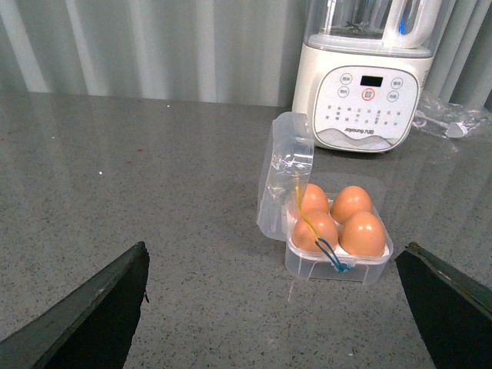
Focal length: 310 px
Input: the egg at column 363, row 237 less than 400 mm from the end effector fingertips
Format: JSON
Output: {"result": true}
